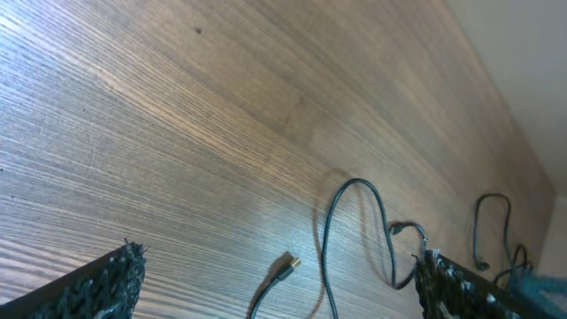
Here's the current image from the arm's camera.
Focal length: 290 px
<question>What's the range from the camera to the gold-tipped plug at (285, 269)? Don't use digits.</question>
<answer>thirteen inches</answer>
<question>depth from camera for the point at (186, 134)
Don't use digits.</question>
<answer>ten inches</answer>
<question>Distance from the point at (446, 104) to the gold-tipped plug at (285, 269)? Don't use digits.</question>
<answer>fifteen inches</answer>
